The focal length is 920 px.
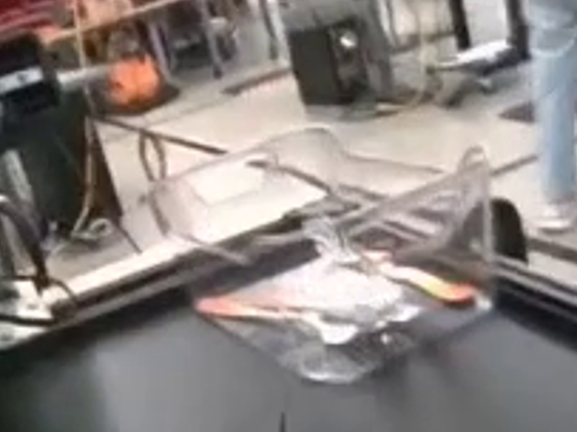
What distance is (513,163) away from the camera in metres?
3.745

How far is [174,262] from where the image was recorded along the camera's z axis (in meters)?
0.815

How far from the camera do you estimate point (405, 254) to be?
71.7 cm

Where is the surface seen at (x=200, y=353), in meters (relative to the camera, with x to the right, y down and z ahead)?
(-0.067, 0.104, 0.685)

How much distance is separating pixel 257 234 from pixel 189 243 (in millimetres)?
61

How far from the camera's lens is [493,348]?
23.36 inches

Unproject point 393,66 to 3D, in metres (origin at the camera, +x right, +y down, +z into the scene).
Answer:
(0.552, -0.801, 5.189)

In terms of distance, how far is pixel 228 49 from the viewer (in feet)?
16.846

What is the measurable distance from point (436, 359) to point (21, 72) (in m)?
0.331

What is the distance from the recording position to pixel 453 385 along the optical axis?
22.11 inches

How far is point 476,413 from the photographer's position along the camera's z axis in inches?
20.70

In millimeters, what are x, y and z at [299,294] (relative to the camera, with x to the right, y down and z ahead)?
(7, 60, 708)

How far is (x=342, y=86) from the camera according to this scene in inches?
204.80

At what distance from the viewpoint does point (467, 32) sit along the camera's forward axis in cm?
525.1
